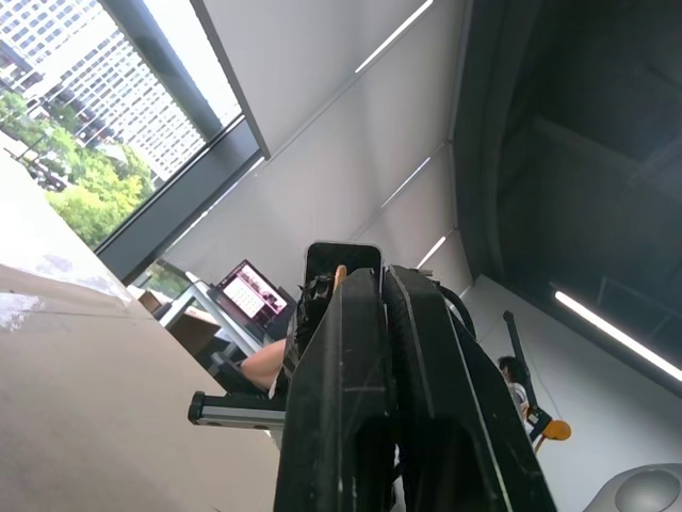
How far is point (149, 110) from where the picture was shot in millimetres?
1747

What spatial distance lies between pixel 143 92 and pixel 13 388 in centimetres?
167.9

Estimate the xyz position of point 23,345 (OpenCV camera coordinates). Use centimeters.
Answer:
(-28.1, 7.9, 36.3)

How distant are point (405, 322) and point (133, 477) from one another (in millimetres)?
363

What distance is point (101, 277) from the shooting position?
0.66m

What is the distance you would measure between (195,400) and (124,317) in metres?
0.54

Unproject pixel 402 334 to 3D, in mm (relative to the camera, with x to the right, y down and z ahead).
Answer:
(10, 13, 71)

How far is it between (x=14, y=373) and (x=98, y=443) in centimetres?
8.5

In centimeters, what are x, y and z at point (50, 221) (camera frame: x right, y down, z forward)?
(-47.2, -5.6, 66.7)

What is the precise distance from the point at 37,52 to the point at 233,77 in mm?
683

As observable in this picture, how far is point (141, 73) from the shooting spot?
5.399ft

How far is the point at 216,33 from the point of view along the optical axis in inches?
47.50

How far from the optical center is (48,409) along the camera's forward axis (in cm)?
32.1

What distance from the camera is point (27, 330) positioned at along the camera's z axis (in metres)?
0.39

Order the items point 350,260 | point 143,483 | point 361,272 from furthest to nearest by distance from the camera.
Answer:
point 143,483 → point 350,260 → point 361,272

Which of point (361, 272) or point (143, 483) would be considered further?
point (143, 483)

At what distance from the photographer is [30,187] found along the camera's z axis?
71.8 centimetres

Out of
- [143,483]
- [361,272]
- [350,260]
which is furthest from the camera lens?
[143,483]

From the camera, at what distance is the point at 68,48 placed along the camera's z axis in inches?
56.76

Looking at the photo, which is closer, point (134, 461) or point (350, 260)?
point (350, 260)

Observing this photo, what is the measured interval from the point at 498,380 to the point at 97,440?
0.38 m

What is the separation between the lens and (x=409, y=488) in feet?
0.21
